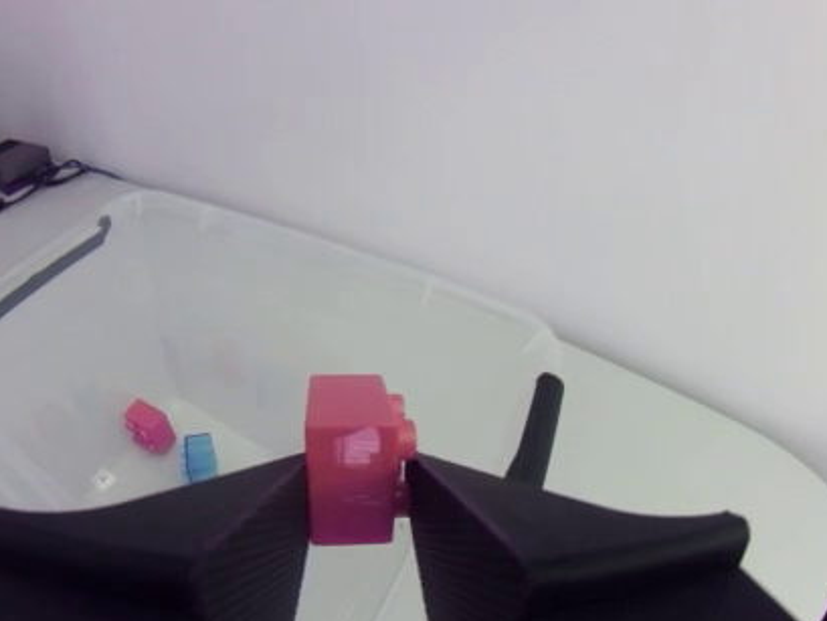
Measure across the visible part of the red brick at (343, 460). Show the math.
True size ~ 2.1 cm
Endpoints: (306, 460), (403, 460)
Apparent size = 403 - 306 = 97 px
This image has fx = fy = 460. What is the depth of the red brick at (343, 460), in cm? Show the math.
Distance = focal length * true size / apparent size = 460 * 2.1 / 97 = 10.0 cm
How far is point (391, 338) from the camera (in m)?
0.247
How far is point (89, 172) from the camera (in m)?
0.708
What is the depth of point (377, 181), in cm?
49.1
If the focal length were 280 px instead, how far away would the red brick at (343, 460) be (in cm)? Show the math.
Distance = focal length * true size / apparent size = 280 * 2.1 / 97 = 6.1 cm
